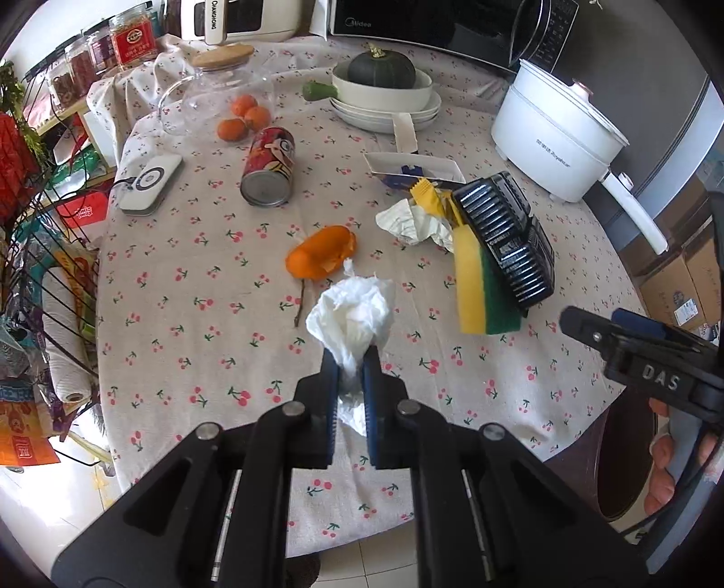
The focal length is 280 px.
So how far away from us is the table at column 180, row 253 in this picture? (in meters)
around 0.23 meters

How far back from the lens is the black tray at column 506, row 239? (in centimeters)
around 17 centimeters

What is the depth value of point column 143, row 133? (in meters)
around 0.32 meters

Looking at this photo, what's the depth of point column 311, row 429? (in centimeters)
around 7 centimeters

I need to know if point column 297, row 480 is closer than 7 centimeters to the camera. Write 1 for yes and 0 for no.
0

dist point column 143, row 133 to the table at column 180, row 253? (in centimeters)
around 30 centimeters

